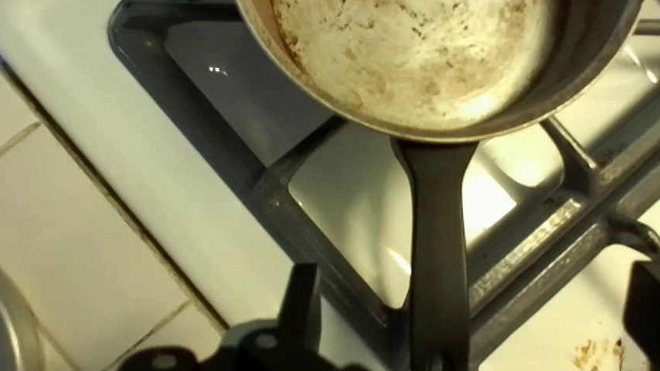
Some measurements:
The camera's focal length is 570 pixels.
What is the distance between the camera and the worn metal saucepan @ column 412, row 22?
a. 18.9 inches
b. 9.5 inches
b
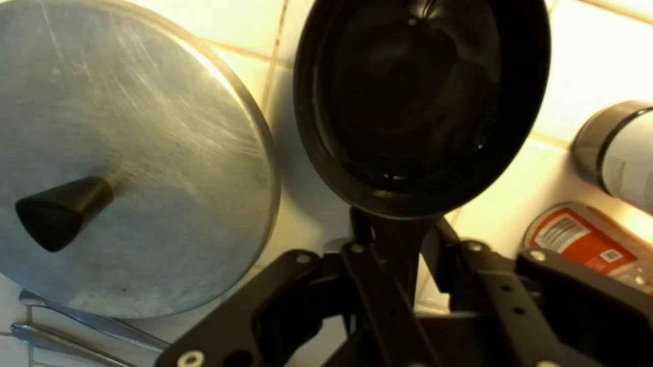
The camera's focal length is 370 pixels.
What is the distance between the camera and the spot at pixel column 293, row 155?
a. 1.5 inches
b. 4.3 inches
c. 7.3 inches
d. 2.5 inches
c
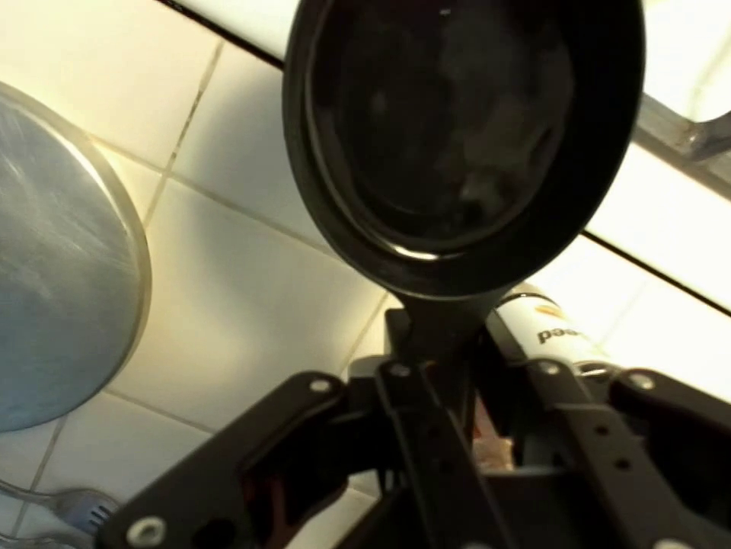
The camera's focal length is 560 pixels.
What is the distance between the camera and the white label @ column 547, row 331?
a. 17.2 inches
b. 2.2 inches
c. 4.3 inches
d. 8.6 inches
d
